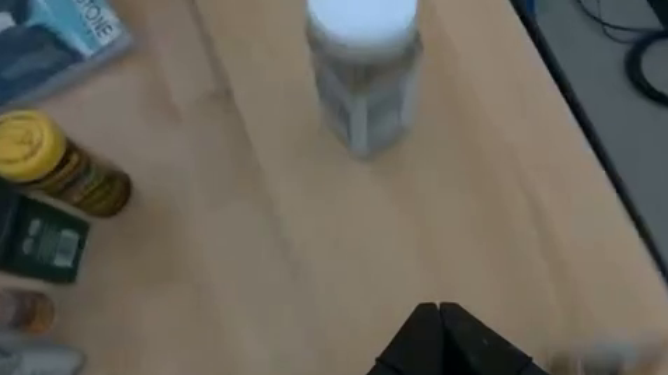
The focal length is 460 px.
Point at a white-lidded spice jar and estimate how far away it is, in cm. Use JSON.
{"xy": [366, 45], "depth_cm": 18.8}
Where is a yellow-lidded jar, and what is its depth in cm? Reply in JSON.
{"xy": [30, 153], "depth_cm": 31.0}
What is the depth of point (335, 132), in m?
0.28
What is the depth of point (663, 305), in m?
0.27
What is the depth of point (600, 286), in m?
0.27
